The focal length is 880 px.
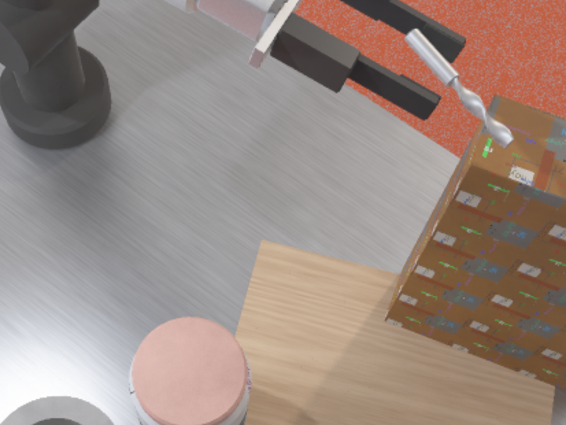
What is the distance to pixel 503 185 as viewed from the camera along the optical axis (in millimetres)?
544

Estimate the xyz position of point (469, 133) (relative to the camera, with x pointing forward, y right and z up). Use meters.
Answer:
(1.951, 0.407, 0.172)

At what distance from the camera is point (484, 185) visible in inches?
21.72

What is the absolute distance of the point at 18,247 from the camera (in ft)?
2.641

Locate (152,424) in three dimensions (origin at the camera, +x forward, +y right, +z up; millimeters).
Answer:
(610, -92, -149)

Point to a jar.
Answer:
(191,391)

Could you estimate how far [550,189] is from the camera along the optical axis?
1.755 ft

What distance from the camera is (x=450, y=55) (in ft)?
1.589

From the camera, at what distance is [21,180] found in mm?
835

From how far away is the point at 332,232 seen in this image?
0.836m

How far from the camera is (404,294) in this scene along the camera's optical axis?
0.733m
